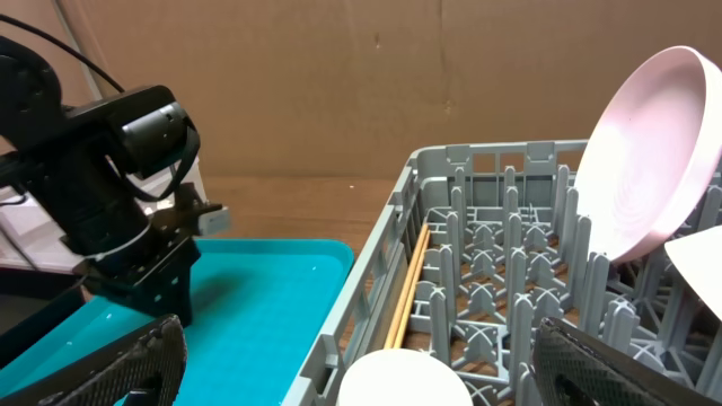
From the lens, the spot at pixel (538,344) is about 9.3 centimetres away.
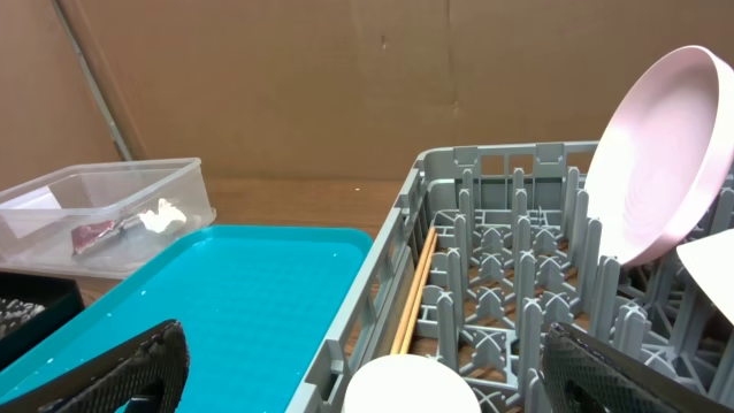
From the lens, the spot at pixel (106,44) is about 75.2 centimetres away.
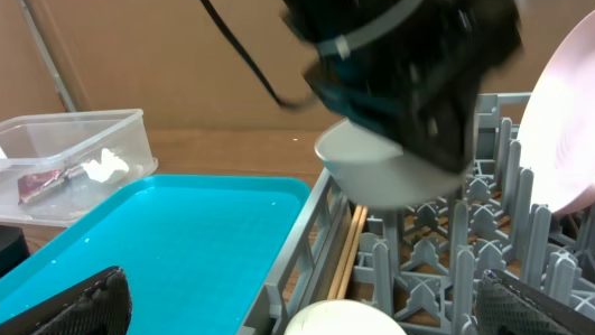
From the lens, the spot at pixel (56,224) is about 51.0 centimetres away.
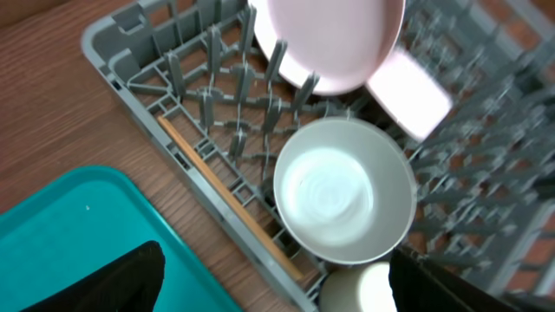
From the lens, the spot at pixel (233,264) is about 32.5 centimetres away.
